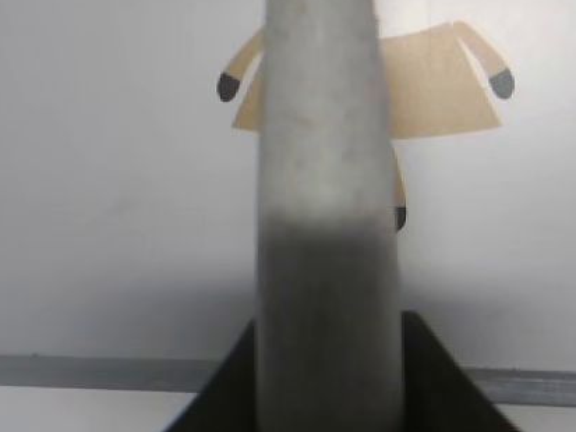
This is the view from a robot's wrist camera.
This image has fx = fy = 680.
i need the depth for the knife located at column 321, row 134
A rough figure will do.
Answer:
about 9 cm
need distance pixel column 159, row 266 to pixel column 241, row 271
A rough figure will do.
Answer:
about 2 cm
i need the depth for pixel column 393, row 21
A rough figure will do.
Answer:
about 15 cm
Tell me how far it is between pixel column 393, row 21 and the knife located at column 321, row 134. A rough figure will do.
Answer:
about 7 cm
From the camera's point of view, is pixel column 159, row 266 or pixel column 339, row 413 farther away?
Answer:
pixel column 159, row 266
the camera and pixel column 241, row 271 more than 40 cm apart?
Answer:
no
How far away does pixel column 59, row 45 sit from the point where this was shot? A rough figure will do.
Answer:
about 17 cm
